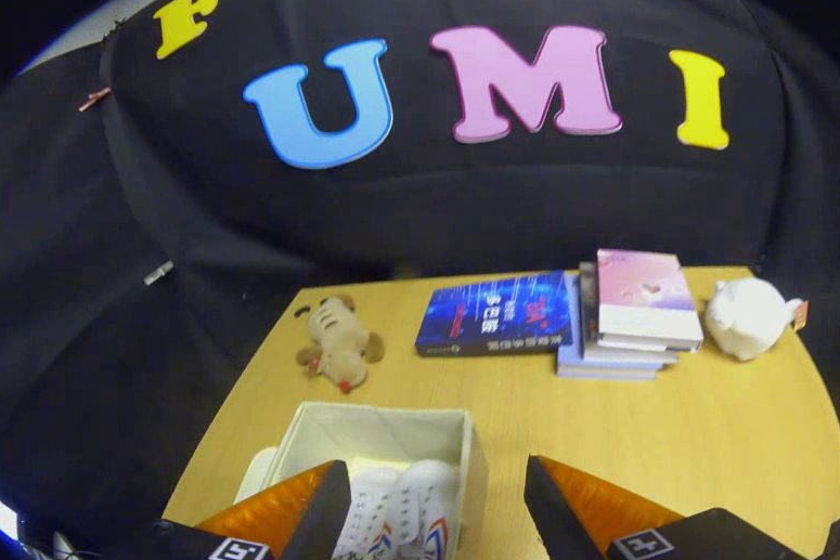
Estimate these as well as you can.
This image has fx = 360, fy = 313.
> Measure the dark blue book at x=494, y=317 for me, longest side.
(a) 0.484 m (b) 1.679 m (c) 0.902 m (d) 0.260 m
d
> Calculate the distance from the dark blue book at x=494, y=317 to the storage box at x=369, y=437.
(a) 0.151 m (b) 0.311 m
b
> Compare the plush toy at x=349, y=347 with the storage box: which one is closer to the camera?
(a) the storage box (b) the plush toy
a
